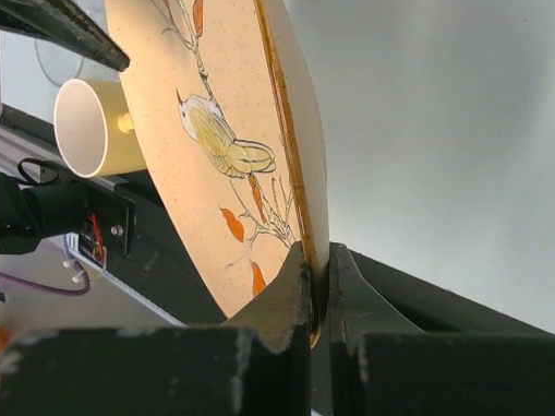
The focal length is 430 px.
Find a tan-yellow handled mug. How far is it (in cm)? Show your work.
Location: (94, 128)
Edge pixels: (78, 79), (107, 175)
Size in the image = √((107 - 78)² + (175 - 79)²) = 100 px
True size ≈ 8.0 cm
Depth = focal length · true size / size in the image = 430 · 8.0 / 100 = 34.4 cm
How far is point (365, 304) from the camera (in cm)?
9.0
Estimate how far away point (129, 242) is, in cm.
50.5
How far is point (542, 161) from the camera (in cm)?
26.0
